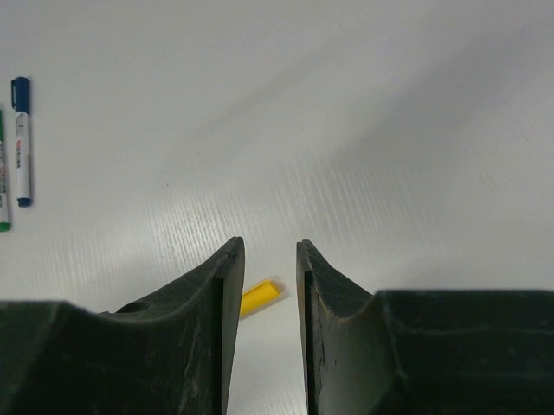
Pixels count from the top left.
For the fingers to line up with the blue cap at <20, 84>, the hand should shift 10.8 inches to the left.
The scene depth at the green-capped pen is 13.2 inches.
The arm's lateral step to align the jaws with the green-capped pen is 10.9 inches to the left.
From the fingertips, the distance to the yellow cap at <266, 291> comes to 3.8 inches.
